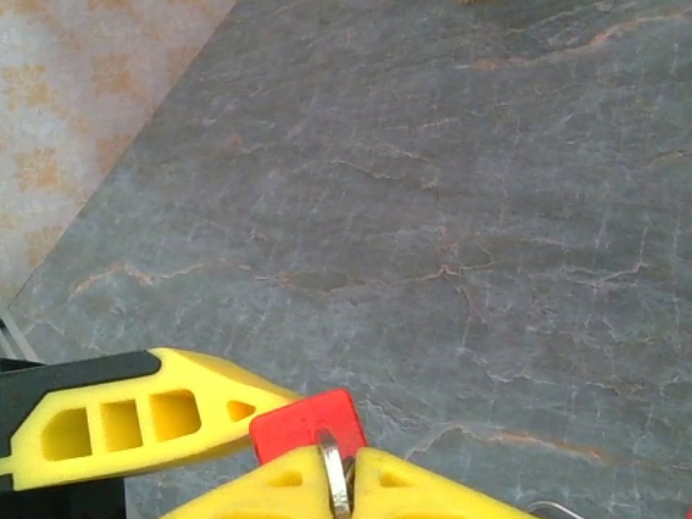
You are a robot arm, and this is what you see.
How far back from the lens is the key located at (335, 482) in cm? Round it. Spell it out. Answer: Eight centimetres
How far back from the lens is point (184, 63) in cm? Round it. Spell it out. Answer: Seventy-two centimetres
How far back from the lens is point (586, 187) in cm? Round it. Spell it out. Answer: Thirty-one centimetres
